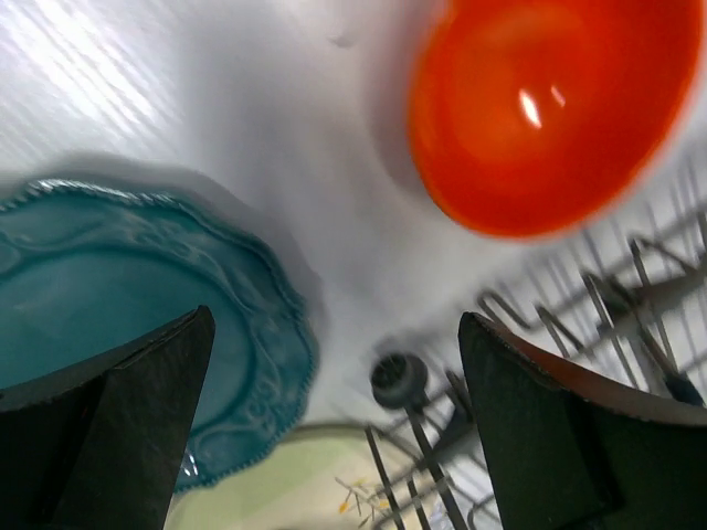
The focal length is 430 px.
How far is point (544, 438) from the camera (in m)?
0.084
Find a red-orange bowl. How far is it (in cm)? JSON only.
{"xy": [552, 110], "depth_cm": 18.8}
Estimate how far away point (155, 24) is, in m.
0.163
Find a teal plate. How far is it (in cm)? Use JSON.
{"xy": [123, 320], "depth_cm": 21.5}
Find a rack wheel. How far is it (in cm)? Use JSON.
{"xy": [398, 379], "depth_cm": 23.9}
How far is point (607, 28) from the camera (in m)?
0.166
